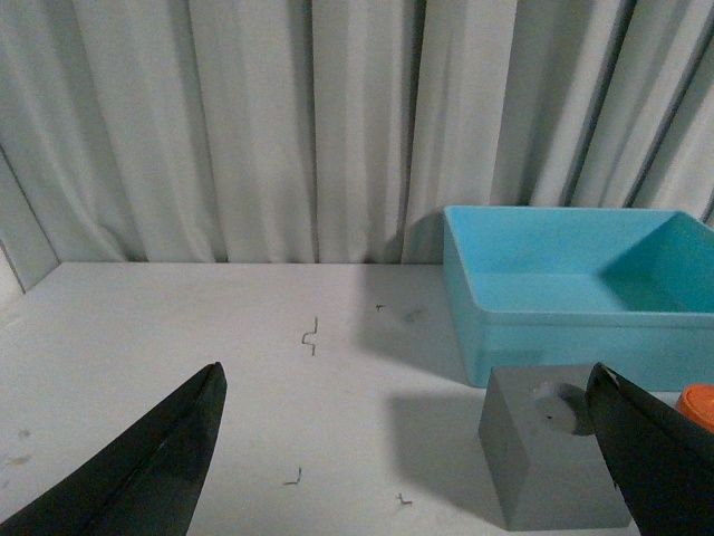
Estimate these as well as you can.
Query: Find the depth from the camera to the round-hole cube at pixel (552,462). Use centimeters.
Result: around 28.0 centimeters
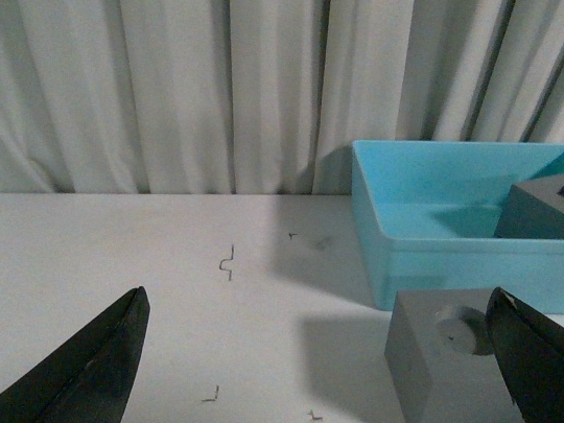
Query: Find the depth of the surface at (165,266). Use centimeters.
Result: around 50.9 centimeters
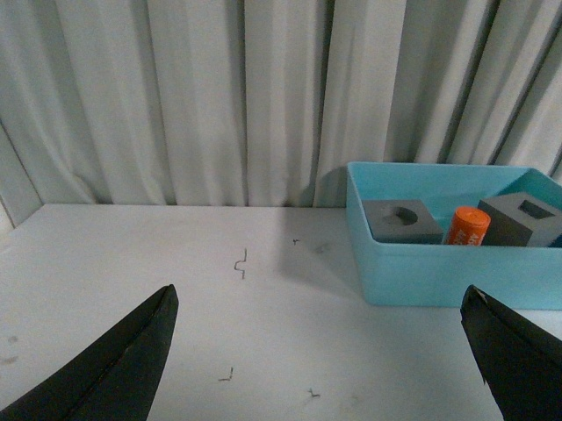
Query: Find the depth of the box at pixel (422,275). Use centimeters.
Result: around 41.3 centimeters
